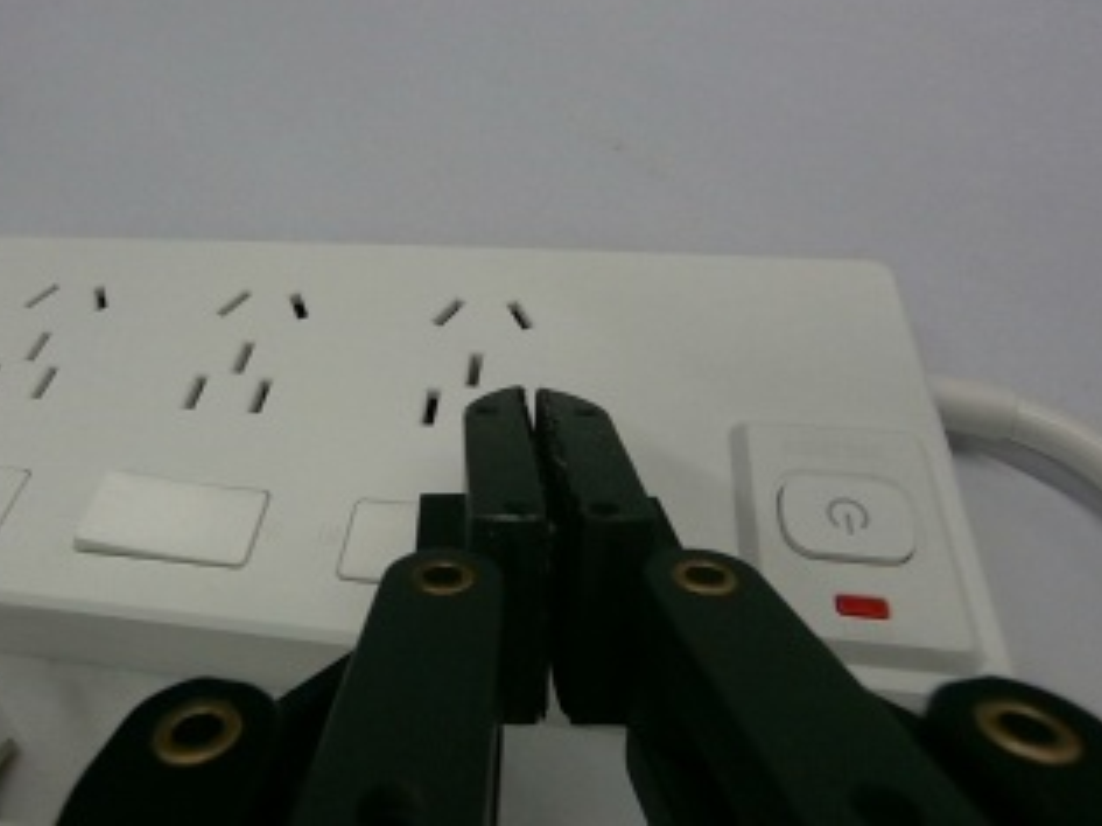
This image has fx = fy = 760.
### I'm curious how wide the main power button at column 844, row 512 is. (in cm) A rough figure will do. Use a full sentence.
The estimated width of the main power button at column 844, row 512 is 2 cm.

### What's the depth to the red indicator at column 855, row 607, in cm? A rough figure will do. Use a full sentence.
Relative to the camera, the red indicator at column 855, row 607 sits at a depth of 10 cm.

